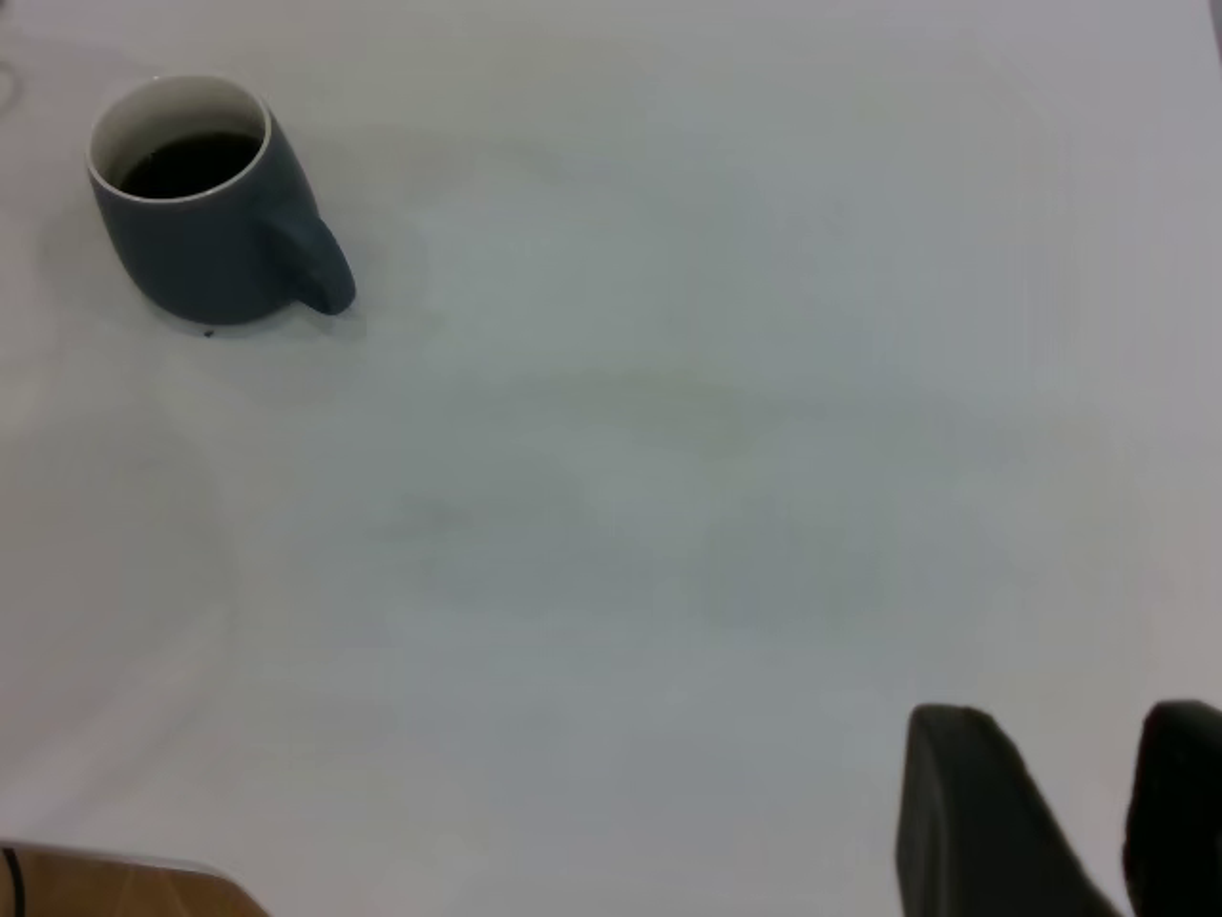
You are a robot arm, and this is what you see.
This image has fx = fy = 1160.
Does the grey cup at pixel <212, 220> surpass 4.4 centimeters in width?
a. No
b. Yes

b.

